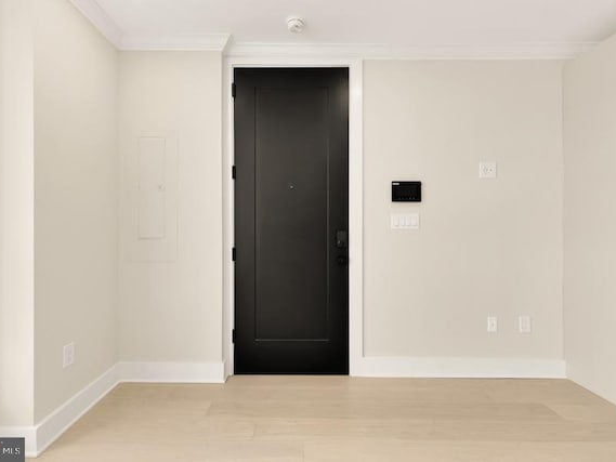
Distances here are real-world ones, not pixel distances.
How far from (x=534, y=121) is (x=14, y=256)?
373 centimetres

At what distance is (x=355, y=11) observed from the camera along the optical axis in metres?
2.85

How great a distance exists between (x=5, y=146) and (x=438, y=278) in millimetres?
3031

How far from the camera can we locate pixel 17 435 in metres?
2.18

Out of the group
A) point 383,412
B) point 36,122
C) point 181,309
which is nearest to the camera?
point 36,122

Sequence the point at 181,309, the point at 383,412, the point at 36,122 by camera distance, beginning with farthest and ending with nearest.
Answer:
the point at 181,309, the point at 383,412, the point at 36,122

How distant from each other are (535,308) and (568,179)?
3.46 feet

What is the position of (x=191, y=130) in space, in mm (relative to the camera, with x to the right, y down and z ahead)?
(-918, -790, 3310)

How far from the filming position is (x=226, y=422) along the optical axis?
262 centimetres

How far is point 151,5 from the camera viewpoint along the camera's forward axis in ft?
9.13

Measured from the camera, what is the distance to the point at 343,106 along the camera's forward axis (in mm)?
3456

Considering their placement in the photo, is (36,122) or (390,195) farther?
(390,195)

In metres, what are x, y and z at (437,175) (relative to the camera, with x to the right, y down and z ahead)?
(1.04, -0.44, 3.44)

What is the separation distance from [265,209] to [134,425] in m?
1.77

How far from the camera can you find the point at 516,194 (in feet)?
11.3

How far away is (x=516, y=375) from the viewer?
3.42 meters

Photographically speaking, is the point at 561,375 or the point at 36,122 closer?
the point at 36,122

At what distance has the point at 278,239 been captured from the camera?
3.44 m

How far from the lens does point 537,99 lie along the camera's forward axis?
11.3 feet

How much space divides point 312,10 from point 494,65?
1.60 metres

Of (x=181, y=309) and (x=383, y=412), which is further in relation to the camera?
(x=181, y=309)

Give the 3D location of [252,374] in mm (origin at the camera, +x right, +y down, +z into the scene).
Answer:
(-447, 1164, 3425)

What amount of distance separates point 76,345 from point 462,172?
3063 millimetres
